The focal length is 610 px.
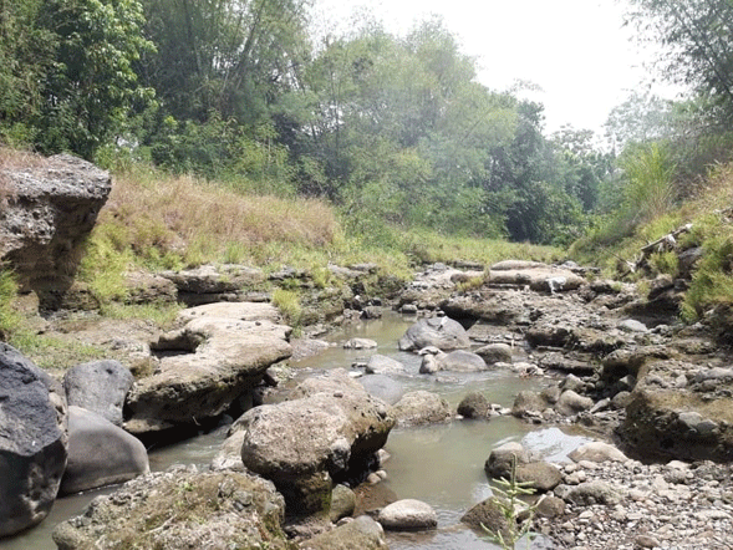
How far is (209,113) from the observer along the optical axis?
20892mm

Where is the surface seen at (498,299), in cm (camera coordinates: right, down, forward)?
(254, 47, 1199)

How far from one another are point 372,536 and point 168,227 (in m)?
8.95

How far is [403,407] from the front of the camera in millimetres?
6073

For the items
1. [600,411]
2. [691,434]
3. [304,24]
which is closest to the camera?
[691,434]

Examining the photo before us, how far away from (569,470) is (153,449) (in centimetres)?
330

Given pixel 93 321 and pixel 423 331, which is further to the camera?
pixel 423 331

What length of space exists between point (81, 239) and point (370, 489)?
235 inches

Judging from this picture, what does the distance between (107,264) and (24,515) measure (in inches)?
234

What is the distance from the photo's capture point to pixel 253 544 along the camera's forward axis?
2.75 metres

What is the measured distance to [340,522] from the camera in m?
3.87

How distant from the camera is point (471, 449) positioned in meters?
5.34

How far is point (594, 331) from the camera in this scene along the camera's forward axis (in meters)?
8.74

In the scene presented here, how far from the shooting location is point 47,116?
1194cm

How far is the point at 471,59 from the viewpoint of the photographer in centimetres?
3290

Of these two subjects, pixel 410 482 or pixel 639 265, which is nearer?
pixel 410 482

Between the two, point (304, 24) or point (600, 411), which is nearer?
point (600, 411)

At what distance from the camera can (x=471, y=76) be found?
3243 cm

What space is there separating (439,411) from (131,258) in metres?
5.93

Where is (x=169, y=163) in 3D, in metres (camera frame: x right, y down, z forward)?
(-5.59, -3.17, 17.22)

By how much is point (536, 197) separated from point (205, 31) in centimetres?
1939

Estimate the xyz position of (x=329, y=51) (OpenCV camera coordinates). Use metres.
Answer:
(-1.50, -8.93, 24.50)

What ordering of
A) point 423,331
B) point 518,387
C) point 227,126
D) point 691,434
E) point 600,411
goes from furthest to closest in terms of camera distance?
point 227,126, point 423,331, point 518,387, point 600,411, point 691,434
